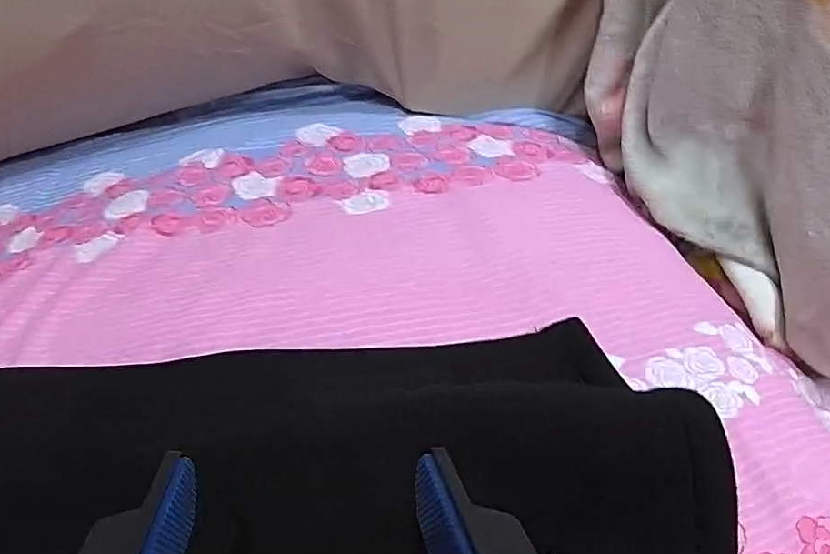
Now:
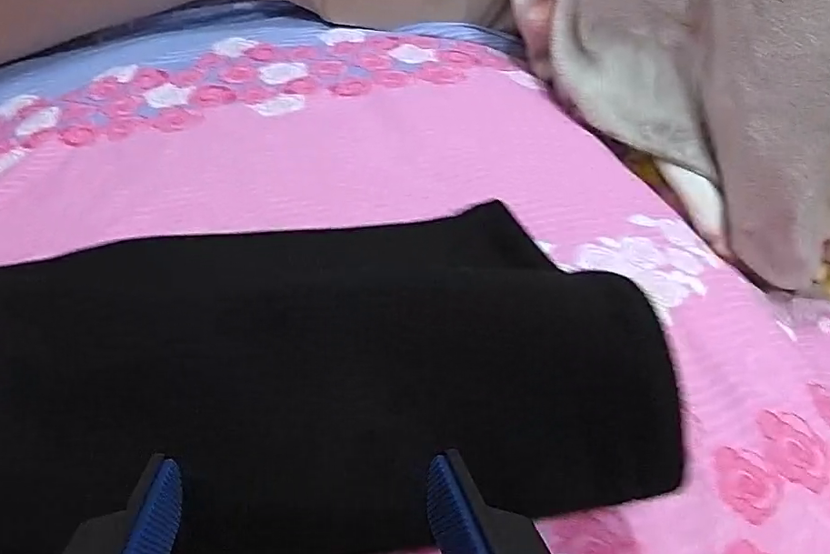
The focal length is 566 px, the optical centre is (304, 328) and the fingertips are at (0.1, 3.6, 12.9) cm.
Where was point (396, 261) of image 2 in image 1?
[479, 377]
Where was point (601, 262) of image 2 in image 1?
[666, 376]
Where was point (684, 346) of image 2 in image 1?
[737, 456]
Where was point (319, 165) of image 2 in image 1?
[406, 271]
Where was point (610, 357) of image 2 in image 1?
[666, 462]
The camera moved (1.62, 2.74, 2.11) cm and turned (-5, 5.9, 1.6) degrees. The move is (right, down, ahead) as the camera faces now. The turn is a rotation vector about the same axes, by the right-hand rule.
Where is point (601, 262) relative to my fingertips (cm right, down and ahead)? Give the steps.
Same point in image 1: (666, 376)
Lens distortion: too large to triangulate
Depth ≈ 23.7 cm
Right of the camera ≈ 13.9 cm
Down from the camera ≈ -3.1 cm
From the fingertips = (right, down, depth) - fingertips = (13.9, -3.1, 23.7) - (0.1, 3.6, 12.9) = (13.8, -6.7, 10.8) cm
If I closed now, would that point be between the fingertips? no
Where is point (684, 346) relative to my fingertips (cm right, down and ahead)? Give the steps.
Same point in image 1: (737, 456)
Lens distortion: too large to triangulate
Depth ≈ 19.7 cm
Right of the camera ≈ 15.8 cm
Down from the camera ≈ 0.7 cm
From the fingertips = (right, down, depth) - fingertips = (15.8, 0.7, 19.7) - (0.1, 3.6, 12.9) = (15.7, -2.9, 6.8) cm
If I closed now, would that point be between the fingertips? no
